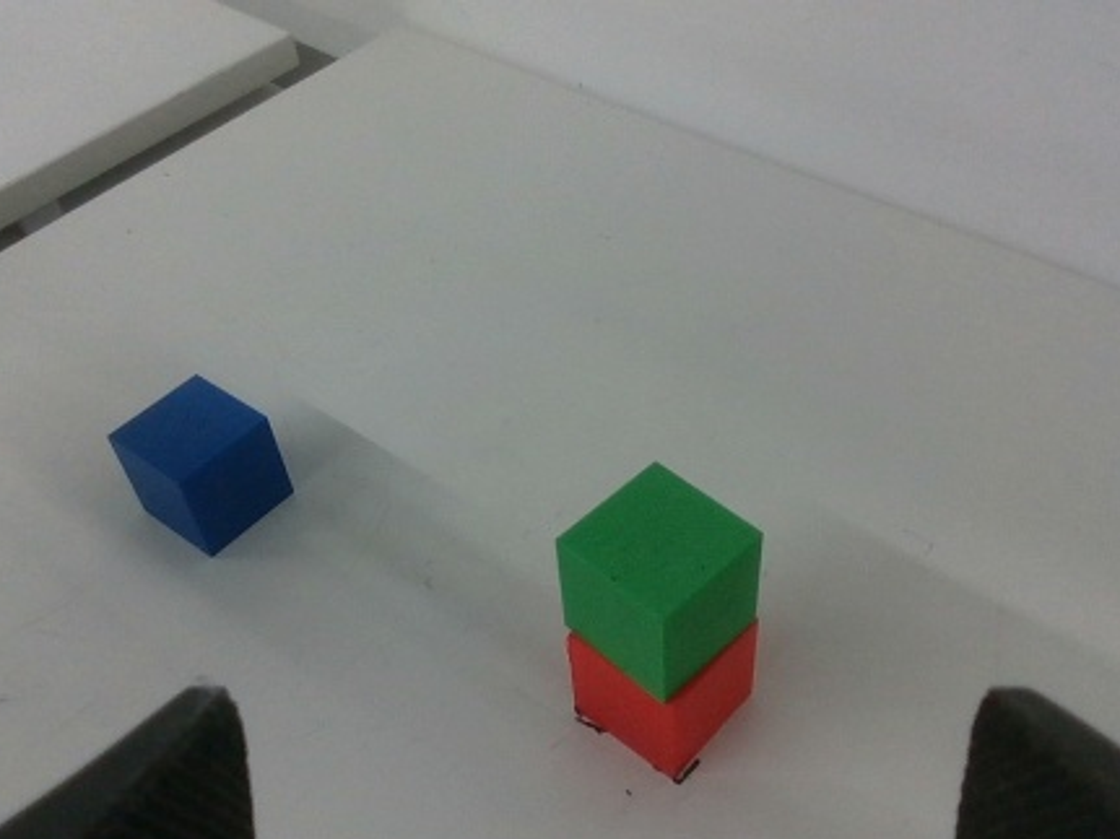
If a scanner moves across this frame right to left, which of the blue block near (196,450) or the green cube near (658,554) gets scanned earlier?
Answer:
the green cube
If you had to point to where the blue block near (196,450) isn't, would you point left or right of centre?
Answer:
right
